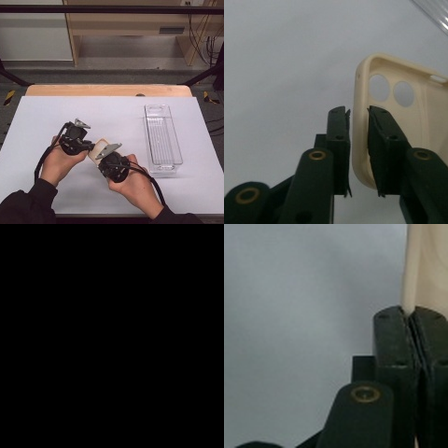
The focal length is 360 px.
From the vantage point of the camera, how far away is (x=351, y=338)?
17.3cm

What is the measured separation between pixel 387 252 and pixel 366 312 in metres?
0.035

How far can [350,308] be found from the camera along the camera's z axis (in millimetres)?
177

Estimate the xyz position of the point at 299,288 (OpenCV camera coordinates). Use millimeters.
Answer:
(-18, -24, 182)

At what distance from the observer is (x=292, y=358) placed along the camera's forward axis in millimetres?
173

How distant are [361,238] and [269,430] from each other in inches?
4.15

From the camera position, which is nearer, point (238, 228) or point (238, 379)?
point (238, 379)

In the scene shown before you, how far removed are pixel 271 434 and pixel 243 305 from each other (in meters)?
0.064

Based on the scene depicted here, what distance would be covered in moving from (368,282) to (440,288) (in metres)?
0.071

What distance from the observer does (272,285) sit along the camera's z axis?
184 millimetres

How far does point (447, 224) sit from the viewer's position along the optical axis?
0.112m

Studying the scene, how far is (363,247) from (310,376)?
0.235 ft

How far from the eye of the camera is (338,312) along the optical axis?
0.177 m

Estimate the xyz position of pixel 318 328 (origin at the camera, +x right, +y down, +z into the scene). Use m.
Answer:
(-0.008, -0.004, 0.176)

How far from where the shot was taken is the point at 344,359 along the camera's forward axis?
0.170 meters

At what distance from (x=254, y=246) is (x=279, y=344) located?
56mm

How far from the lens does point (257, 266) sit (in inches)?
7.41

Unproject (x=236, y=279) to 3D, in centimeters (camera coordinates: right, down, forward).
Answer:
(-5.0, -2.9, 18.7)

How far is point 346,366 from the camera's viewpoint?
6.65 inches
